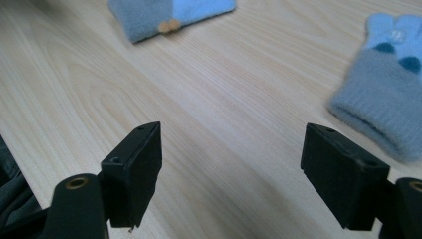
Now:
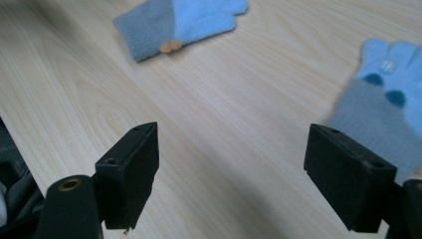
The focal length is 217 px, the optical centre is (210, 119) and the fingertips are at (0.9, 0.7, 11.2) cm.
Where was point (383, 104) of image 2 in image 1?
[397, 71]
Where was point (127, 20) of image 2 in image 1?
[123, 1]
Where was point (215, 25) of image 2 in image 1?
[214, 5]
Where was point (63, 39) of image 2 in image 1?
[54, 24]
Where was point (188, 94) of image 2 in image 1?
[189, 72]
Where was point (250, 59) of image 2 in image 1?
[252, 37]
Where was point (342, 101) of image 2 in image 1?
[353, 71]
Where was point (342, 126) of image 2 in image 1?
[357, 94]
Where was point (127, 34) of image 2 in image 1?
[123, 13]
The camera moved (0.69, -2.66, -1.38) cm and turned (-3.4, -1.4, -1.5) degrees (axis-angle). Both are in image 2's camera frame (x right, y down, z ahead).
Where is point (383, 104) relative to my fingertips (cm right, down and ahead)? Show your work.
Match in image 1: (397, 71)
Lens distortion: small
Without the rotation = (397, 71) rotated by (3.4, 1.4, 1.5) degrees = (411, 61)
Parallax in y = 61 - 104 = -43 px
Pixels from centre = 61 - 119 = -58 px
Depth = (focal length · move down - pixels from centre · move ahead) / parallax = (217 · (-2.66) - (-58) · (-1.38)) / (-43) = (-577.22 - 80.04) / (-43) = -657.26 / (-43) = 15.3 cm
Right of the camera = (x - centre x) · depth / focal length = (383 - 210) · 15.3 / 217 = 12.2 cm
Down from the camera = (y - centre y) · depth / focal length = (104 - 119) · 15.3 / 217 = -1.1 cm
Offset = (right, down, depth) - fingertips = (12.2, -1.1, 15.3) - (0.9, 0.7, 11.2) = (11.3, -1.8, 4.1) cm
If I closed now, would that point be between the fingertips? no
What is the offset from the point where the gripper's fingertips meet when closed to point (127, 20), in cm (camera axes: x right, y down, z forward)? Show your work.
Match in image 1: (123, 1)
Lens distortion: small
Without the rotation = (123, 1) rotated by (3.4, 1.4, 1.5) degrees = (130, -17)
Parallax in y = -17 - 20 = -37 px
Pixels from centre = -17 - 119 = -136 px
Depth = (focal length · move down - pixels from centre · move ahead) / parallax = (217 · (-2.66) - (-136) · (-1.38)) / (-37) = (-577.22 - 187.68) / (-37) = -764.9 / (-37) = 20.7 cm
Right of the camera = (x - centre x) · depth / focal length = (127 - 210) · 20.7 / 217 = -7.9 cm
Down from the camera = (y - centre y) · depth / focal length = (20 - 119) · 20.7 / 217 = -9.4 cm
Offset = (right, down, depth) - fingertips = (-7.9, -9.4, 20.7) - (0.9, 0.7, 11.2) = (-8.8, -10.1, 9.5) cm
If I closed now, would that point be between the fingertips? no
